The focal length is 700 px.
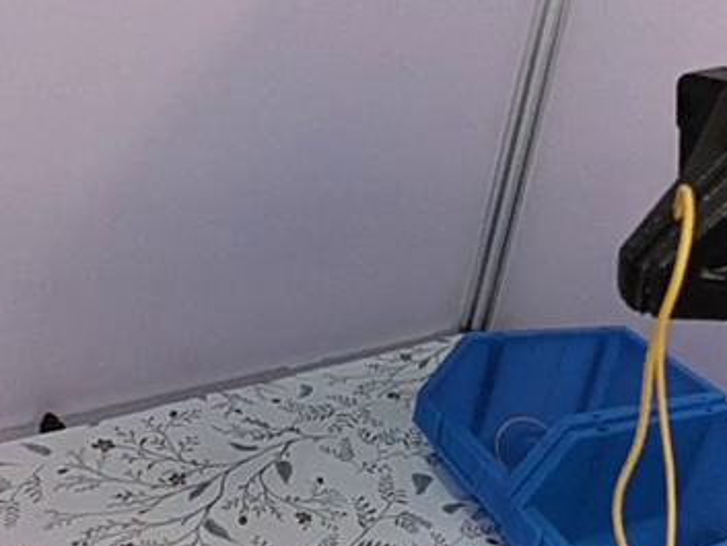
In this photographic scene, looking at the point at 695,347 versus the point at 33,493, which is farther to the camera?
the point at 695,347

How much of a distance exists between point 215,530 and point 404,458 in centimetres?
19.7

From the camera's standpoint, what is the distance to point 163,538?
1.533 ft

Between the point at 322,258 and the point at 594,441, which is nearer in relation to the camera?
the point at 594,441

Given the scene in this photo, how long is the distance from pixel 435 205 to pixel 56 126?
453 mm

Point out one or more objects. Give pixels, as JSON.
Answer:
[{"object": "yellow cable", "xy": [655, 417]}]

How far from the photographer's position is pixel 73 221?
544 mm

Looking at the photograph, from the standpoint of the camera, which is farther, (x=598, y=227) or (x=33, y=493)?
(x=598, y=227)

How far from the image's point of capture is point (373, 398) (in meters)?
0.701

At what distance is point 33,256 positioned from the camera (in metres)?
0.532

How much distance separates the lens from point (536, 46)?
0.814m

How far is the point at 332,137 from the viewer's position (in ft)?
2.249

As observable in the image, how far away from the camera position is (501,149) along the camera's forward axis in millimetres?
862

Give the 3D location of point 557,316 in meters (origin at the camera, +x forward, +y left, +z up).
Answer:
(0.862, -0.244, -0.054)

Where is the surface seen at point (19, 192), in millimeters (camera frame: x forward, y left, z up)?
(505, 270, 64)

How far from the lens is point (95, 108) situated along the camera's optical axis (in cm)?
52.2

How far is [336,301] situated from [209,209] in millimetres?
207

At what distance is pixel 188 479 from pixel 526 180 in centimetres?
56.3
